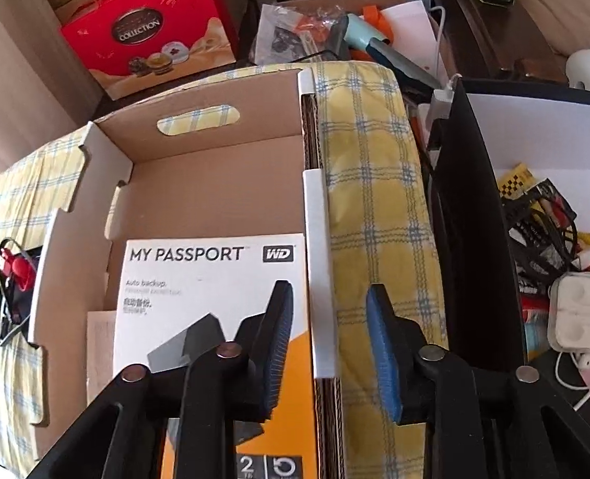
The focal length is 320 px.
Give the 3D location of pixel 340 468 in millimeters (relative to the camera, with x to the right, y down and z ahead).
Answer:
(15, 94, 105)

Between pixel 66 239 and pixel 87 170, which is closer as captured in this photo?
pixel 66 239

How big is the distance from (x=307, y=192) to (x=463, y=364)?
9.7cm

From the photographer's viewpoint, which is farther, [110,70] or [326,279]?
[110,70]

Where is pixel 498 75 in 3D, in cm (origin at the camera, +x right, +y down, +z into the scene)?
(23.1, -18.4, 27.7)

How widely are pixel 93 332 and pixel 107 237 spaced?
77mm

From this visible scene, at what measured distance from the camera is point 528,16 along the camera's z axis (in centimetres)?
28.4

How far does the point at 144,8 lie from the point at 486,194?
611 mm

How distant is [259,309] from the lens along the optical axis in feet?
0.477

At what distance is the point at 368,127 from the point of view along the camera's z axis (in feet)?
0.738

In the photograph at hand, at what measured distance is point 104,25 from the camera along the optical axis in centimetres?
43.3

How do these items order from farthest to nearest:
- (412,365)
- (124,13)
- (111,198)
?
(124,13) → (111,198) → (412,365)

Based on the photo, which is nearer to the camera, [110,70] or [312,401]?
[312,401]

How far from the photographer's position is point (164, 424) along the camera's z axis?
71 millimetres

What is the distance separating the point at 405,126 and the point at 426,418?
0.214 metres

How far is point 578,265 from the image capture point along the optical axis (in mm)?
201

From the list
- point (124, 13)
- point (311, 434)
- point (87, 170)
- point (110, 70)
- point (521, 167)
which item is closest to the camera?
point (311, 434)

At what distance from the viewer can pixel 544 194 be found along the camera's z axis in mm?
214

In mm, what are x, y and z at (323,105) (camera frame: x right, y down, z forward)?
(21, -107, 240)

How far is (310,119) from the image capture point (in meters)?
0.170

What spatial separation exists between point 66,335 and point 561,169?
0.474 meters

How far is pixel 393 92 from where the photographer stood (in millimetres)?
238

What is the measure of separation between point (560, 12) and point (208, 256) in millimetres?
782
